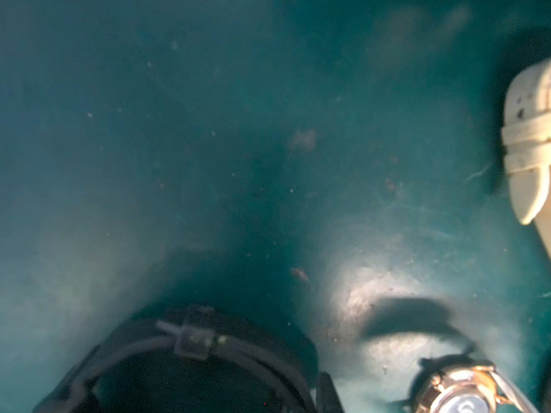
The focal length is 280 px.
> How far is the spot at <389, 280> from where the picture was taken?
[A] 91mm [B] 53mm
A
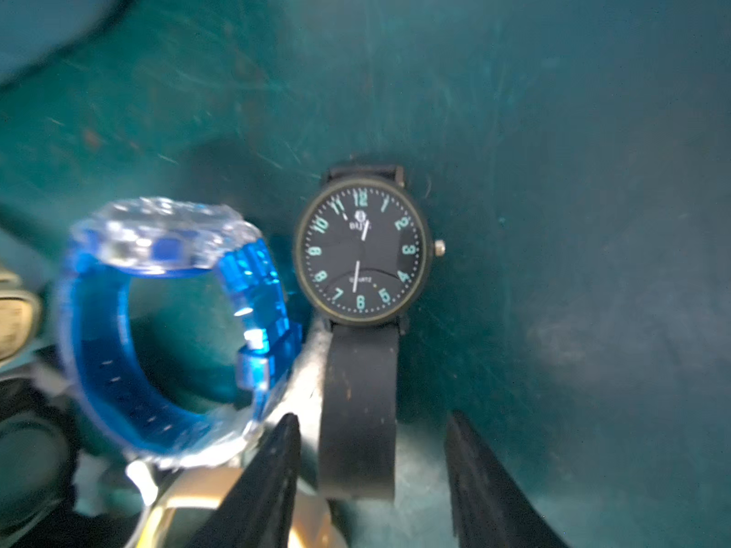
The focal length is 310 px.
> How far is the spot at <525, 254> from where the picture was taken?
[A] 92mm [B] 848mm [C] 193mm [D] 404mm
A
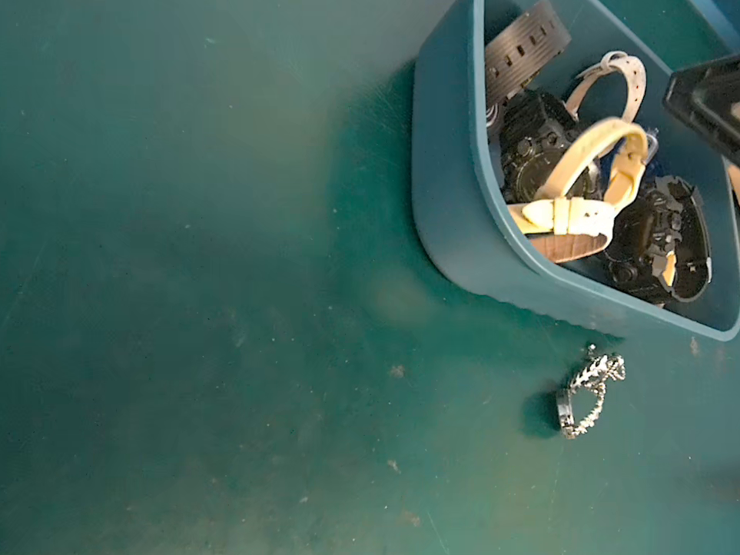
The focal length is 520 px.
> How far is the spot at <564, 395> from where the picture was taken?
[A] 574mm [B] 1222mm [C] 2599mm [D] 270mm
D
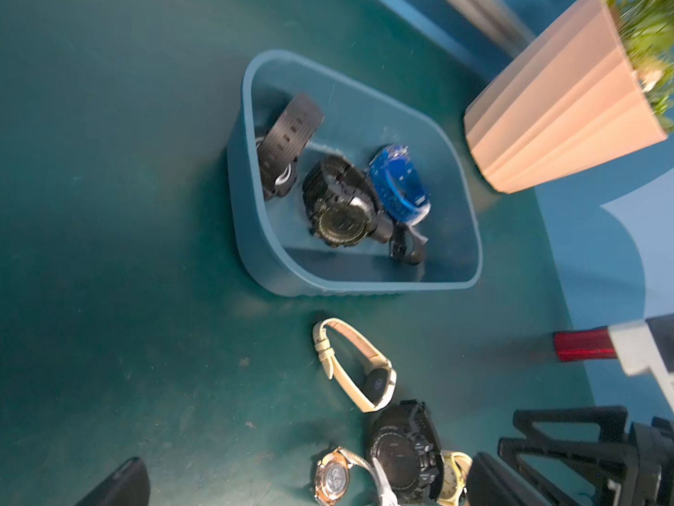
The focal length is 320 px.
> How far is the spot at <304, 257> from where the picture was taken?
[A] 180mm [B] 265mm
B
